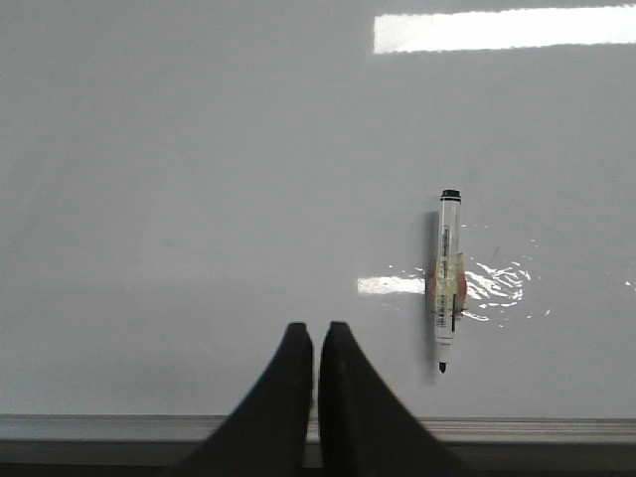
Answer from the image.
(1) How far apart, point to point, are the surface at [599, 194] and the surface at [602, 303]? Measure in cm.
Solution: roughly 8.7 cm
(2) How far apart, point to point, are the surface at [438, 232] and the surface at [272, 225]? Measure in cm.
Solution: roughly 13.5 cm
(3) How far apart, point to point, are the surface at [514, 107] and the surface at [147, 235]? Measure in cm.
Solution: roughly 32.1 cm
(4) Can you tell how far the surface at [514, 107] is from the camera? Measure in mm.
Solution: roughly 413 mm
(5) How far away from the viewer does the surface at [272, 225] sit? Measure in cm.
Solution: roughly 40.0 cm
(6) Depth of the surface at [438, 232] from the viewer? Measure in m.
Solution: roughly 0.399 m
